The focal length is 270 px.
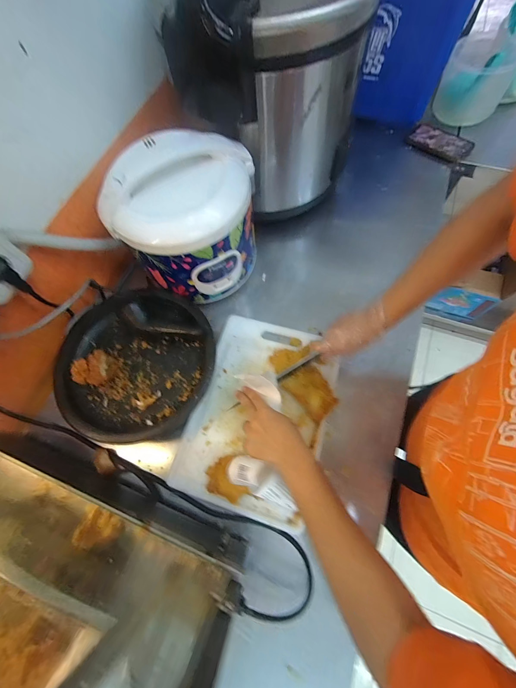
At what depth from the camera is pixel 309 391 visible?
49.5cm

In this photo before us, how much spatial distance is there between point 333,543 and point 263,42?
63.2cm

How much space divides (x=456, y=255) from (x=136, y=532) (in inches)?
20.88

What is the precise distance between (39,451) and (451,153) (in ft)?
3.771

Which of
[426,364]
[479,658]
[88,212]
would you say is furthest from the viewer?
[426,364]

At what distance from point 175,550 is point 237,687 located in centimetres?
169.4

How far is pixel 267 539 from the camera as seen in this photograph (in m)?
0.448

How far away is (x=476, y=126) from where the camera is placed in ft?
2.432

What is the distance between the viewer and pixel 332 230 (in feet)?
2.171

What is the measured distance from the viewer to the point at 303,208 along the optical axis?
645 mm

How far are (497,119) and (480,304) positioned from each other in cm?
68.0

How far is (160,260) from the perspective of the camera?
45.7cm

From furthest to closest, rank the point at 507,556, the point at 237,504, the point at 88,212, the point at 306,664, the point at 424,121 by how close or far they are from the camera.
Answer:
1. the point at 306,664
2. the point at 424,121
3. the point at 88,212
4. the point at 237,504
5. the point at 507,556

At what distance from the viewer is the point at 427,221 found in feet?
2.162

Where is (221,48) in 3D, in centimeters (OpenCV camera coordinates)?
(-4.9, -40.0, 37.0)

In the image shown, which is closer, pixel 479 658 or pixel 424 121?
pixel 479 658

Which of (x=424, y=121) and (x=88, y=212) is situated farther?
(x=424, y=121)

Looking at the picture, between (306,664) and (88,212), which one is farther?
(306,664)

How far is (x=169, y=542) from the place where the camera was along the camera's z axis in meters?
0.342

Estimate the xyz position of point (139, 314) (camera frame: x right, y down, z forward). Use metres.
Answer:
(-0.222, -0.055, 0.510)

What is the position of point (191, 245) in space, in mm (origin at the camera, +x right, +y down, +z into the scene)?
(-106, -157, 434)

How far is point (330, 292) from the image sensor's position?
0.615 m

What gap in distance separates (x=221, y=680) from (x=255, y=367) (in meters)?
1.759
